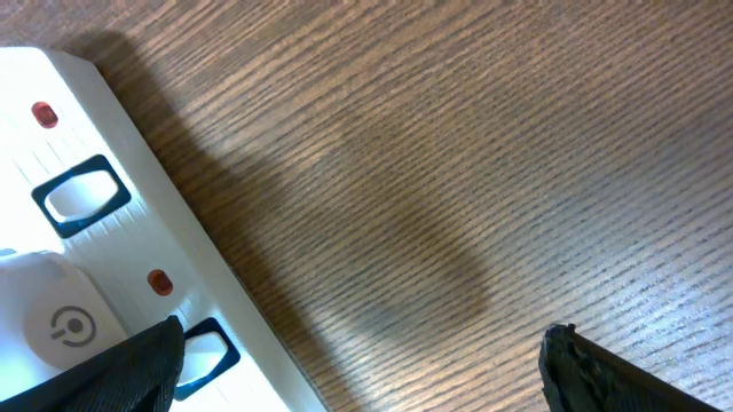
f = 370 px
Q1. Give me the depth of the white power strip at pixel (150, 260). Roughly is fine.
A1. roughly 102 mm

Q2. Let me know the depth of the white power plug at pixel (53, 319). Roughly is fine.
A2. roughly 77 mm

